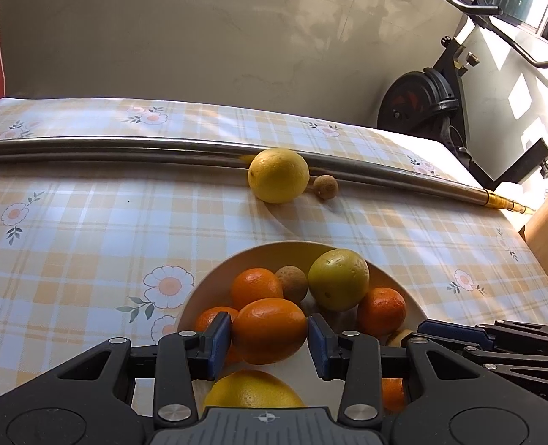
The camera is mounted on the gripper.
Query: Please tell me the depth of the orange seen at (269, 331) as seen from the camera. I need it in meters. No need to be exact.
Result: Maybe 0.13 meters.
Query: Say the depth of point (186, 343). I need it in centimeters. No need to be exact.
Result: Close to 10 centimeters.
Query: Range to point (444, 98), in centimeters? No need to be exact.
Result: Approximately 104 centimeters.
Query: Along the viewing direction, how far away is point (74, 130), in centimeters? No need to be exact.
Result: Around 34 centimeters.
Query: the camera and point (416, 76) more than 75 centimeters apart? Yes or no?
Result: Yes.
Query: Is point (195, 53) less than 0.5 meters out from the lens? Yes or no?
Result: No.
